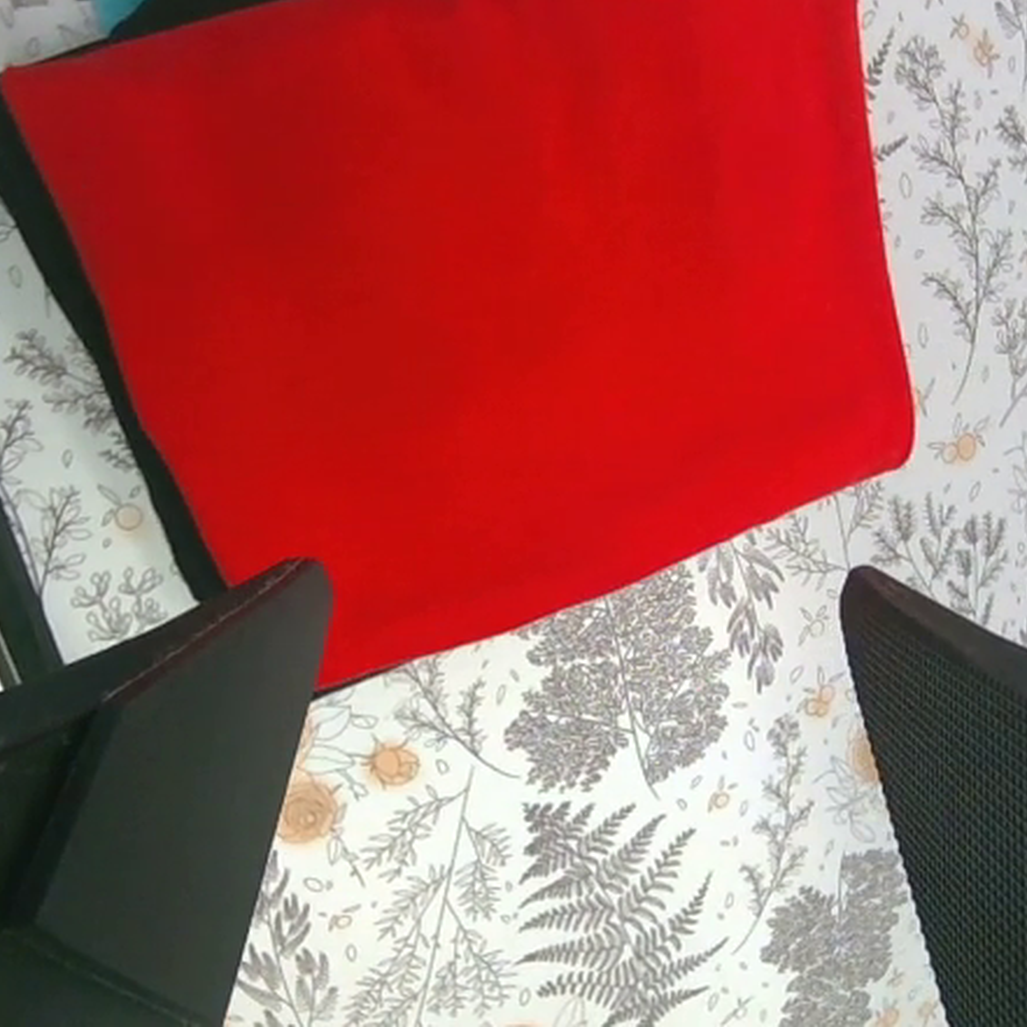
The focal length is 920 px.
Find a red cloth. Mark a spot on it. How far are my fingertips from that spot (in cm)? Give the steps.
Where the fingertips would meet: at (576, 587), depth ≈ 14.9 cm
Red cloth: at (480, 245), depth ≈ 28.0 cm
Ahead = object depth - fingertip depth = 28.0 - 14.9 = 13.1 cm
Right of the fingertips ≈ -3.0 cm
Down from the fingertips ≈ -8.9 cm
Straight-line distance = √(ahead² + right² + down²) = √(13.1² + (-3.0)² + (-8.9)²) = 16.1 cm
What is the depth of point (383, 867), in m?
0.383
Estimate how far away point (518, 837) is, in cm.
40.2
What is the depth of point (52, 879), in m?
0.076
